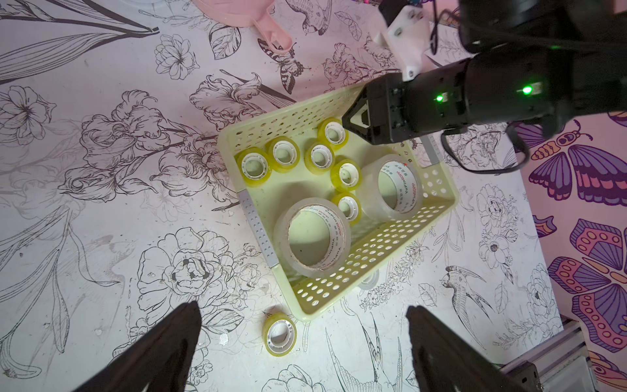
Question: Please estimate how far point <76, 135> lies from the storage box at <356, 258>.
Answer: Roughly 36.7 cm.

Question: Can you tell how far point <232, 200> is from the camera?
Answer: It's 30.0 cm away.

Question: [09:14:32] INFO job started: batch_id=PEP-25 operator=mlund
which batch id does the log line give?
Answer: the batch id is PEP-25.

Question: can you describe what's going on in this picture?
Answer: a dark robot gripper with green lights is reaching over a pale yellow-green basket holding rolls of tape. the surface below is covered in line-drawn flowers and birds, with a pink area with butterflies on the right. one more small yellow roll sits outside the basket.

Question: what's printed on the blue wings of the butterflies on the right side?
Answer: the butterflies on the right have mostly purple and orange wings with dark veins, not blue ones.

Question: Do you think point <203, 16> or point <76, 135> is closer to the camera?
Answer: It looks like point <76, 135> is nearer.

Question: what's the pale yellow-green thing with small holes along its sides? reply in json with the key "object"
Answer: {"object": "basket"}

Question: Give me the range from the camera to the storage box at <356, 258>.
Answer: The camera is 29.9 cm from the storage box at <356, 258>.

